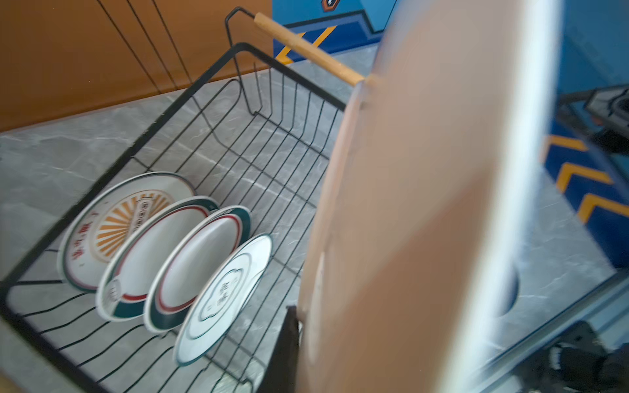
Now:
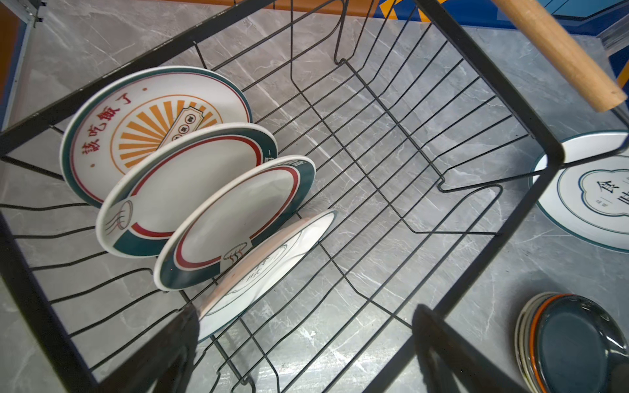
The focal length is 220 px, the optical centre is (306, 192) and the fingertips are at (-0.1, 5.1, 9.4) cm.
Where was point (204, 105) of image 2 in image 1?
[152, 192]
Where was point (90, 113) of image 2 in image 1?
[73, 232]
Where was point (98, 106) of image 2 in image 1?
[77, 226]
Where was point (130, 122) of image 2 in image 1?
[101, 226]
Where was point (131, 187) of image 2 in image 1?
[114, 270]
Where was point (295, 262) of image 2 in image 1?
[257, 278]
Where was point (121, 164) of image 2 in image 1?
[102, 256]
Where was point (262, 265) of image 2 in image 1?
[225, 289]
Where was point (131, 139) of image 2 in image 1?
[105, 236]
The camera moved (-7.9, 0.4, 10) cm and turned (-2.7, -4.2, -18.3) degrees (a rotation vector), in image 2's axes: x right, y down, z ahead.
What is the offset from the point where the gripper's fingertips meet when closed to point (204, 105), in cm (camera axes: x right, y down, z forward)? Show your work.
In image 1: (152, 192)
Lens distortion: small, but non-square pixels can throw off triangulation
Depth by eye ≈ 22.8 cm
Right of the camera ≈ -10.6 cm
Down from the camera ≈ -8.5 cm
Offset = (right, down, depth) - fingertips = (-10.6, -8.5, 22.8) - (-0.1, 5.1, 9.4) = (-10.5, -13.6, 13.4) cm
Between the fingers? no
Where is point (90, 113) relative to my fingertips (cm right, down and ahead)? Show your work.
In image 1: (73, 232)
Lens distortion: small, but non-square pixels can throw off triangulation
Depth by eye ≈ 16.8 cm
Right of the camera ≈ -16.5 cm
Down from the camera ≈ -5.7 cm
Offset = (right, down, depth) - fingertips = (-16.5, -5.7, 16.8) - (-0.1, 5.1, 9.4) = (-16.4, -10.8, 7.4) cm
Between the fingers? no
